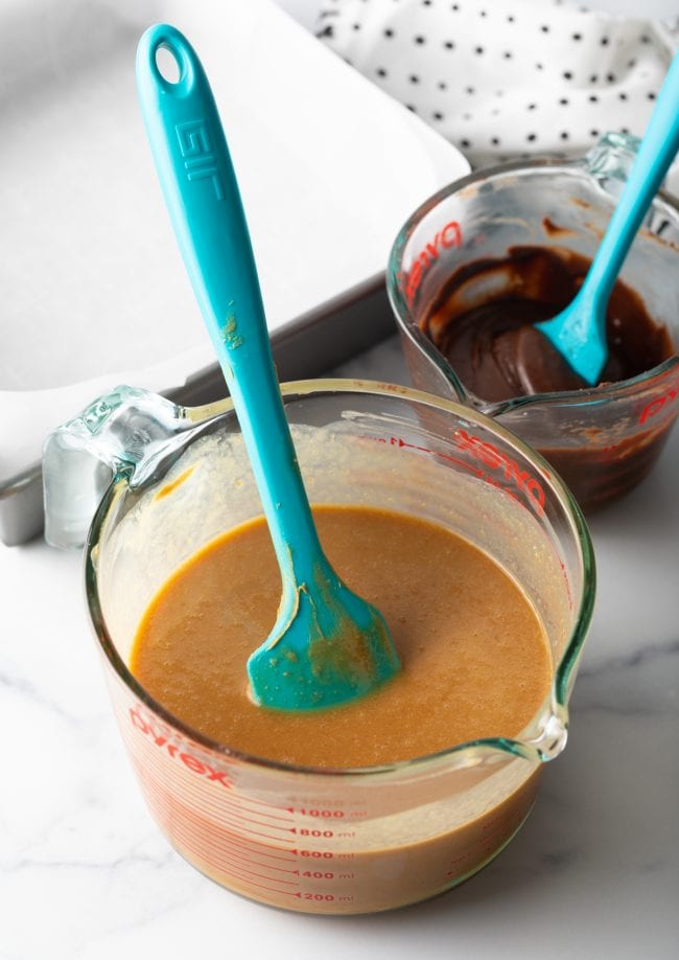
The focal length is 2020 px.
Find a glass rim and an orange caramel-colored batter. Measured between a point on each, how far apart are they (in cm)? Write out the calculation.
Glass rim: at (390, 768), depth ≈ 67.0 cm
Orange caramel-colored batter: at (422, 616), depth ≈ 79.9 cm
Difference across the image ≈ 4.4 cm
Depth difference = 79.9 - 67.0 = 12.9 cm
Straight-line distance = sqrt(difference across the image^2 + depth difference^2) = sqrt(4.4^2 + 12.9^2) = 13.6 cm
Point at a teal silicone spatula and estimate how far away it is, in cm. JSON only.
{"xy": [236, 322], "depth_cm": 68.4}
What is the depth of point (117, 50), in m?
1.118
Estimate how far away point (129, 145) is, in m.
1.070
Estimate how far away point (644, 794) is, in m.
0.821
